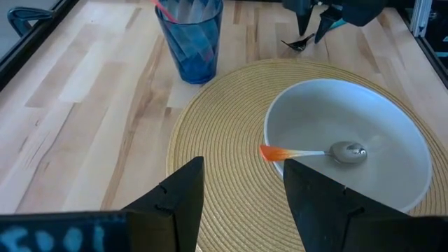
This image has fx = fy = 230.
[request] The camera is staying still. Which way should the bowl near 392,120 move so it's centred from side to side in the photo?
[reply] Left.
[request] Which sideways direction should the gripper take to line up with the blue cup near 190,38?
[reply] Left.
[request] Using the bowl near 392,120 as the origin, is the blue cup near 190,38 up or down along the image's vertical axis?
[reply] Up.
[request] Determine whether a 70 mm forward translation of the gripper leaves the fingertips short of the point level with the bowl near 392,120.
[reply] Yes.
